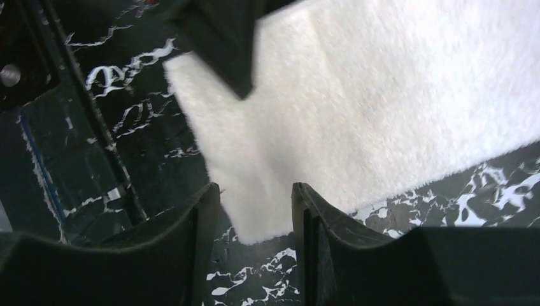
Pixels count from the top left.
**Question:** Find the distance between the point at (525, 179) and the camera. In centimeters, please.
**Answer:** 20.0 centimeters

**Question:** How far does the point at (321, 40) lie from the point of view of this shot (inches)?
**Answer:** 8.1 inches

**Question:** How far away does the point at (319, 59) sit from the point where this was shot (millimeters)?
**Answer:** 205 millimeters

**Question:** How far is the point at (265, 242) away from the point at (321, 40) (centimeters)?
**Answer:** 16.5 centimeters

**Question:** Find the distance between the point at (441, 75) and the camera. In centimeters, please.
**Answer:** 19.2 centimeters

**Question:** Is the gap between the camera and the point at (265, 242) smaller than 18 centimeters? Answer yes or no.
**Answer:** no

